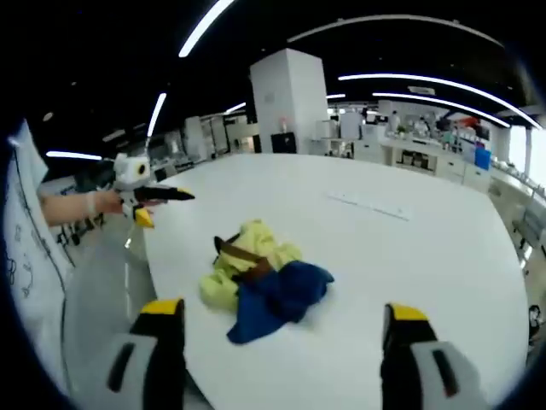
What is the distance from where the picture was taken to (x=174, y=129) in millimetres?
4792

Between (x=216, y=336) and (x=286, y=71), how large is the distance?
10.754ft

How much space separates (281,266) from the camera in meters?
0.30

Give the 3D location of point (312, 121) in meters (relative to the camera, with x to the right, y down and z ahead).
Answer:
(0.542, -1.692, 2.766)

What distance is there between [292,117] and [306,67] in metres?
1.12

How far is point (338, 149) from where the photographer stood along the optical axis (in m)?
2.89

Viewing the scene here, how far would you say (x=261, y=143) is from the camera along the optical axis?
11.055ft

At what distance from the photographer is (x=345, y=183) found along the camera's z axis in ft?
2.26

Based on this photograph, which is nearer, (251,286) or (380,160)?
(251,286)

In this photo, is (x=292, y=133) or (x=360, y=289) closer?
(x=360, y=289)

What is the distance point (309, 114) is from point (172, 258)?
9.993 feet

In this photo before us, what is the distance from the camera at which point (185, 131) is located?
4881 mm

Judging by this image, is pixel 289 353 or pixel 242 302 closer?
pixel 289 353

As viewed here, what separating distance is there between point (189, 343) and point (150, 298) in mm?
163

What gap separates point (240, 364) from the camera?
6.95 inches

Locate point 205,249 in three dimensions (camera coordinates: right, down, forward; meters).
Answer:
(-0.191, 0.077, 0.416)

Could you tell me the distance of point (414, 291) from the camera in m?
0.22

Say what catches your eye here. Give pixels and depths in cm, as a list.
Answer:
- flat white strip (368,205): 51.0 cm
- white table (426,257): 27.9 cm
- garment (259,277): 25.5 cm
